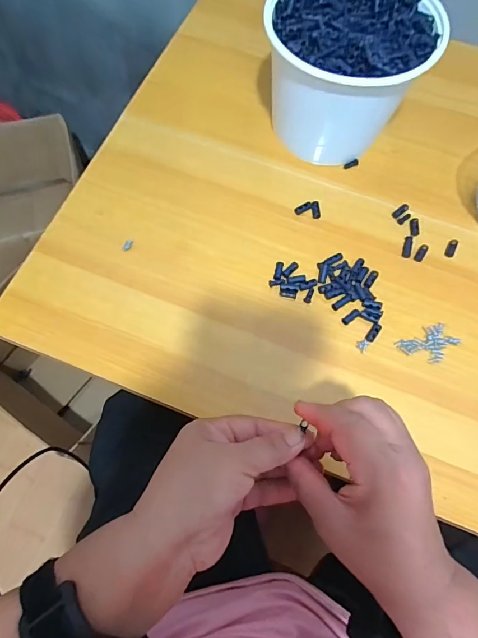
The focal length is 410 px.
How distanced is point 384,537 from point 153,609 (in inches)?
5.31

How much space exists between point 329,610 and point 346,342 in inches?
9.12

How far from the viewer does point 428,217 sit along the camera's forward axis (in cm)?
47.3

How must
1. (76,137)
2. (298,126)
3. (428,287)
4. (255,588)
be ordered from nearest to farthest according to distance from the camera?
1. (255,588)
2. (428,287)
3. (298,126)
4. (76,137)

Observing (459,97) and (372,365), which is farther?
(459,97)

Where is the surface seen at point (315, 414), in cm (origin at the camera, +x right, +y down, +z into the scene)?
(5.0, 6.4, 27.0)

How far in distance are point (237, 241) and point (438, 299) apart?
21.1 cm

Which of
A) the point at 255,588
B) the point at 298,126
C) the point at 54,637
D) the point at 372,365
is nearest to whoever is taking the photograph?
the point at 54,637

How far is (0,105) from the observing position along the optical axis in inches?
38.70

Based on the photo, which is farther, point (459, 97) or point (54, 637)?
point (459, 97)

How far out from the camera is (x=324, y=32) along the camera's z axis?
16.28 inches

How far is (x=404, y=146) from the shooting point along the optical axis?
1.712ft

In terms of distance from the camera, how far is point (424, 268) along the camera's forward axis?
0.445 m

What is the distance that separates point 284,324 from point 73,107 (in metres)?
0.801

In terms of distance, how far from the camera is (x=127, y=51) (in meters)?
0.773

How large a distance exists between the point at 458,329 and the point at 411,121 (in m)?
0.269

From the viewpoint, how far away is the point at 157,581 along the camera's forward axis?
209mm

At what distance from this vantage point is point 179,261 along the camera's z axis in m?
0.438

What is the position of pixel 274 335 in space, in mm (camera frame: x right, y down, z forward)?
(34, 18, 405)

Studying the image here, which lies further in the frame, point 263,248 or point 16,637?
point 263,248

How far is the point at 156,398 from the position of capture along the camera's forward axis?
0.360 meters

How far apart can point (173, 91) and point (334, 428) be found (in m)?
0.461

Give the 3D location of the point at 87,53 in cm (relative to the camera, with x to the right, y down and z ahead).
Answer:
(-28.4, -48.6, 80.8)
